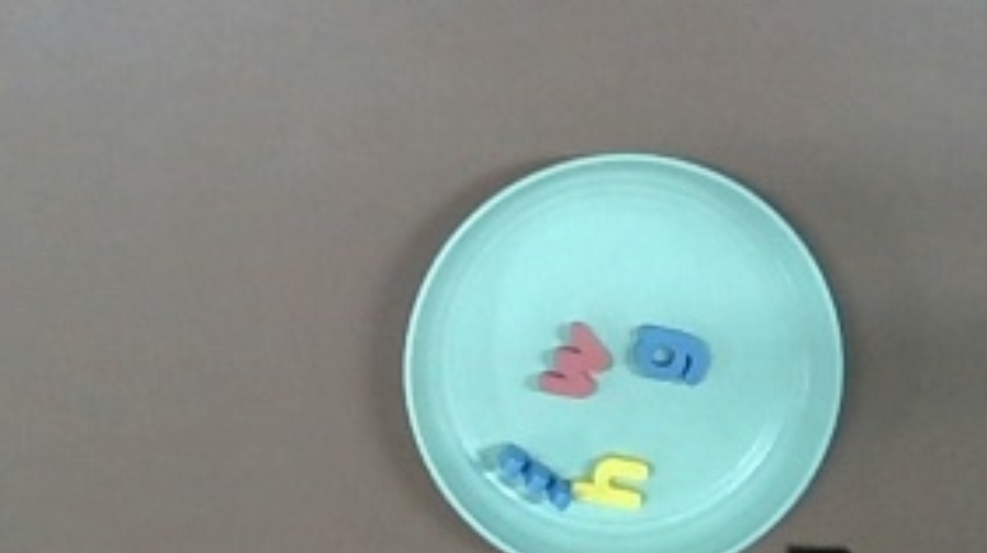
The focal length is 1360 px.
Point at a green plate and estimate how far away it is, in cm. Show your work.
Pixel: (624, 243)
Opposite edges: (407, 369), (841, 369)
Span in the image = 841 − 407 = 434 px
True span ≈ 19.7 cm
Distance from the camera = focal length × true span / span in the image = 1360 × 19.7 / 434 = 61.7 cm
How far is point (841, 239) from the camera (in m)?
0.638
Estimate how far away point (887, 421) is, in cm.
64.3
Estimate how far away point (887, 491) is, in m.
0.645
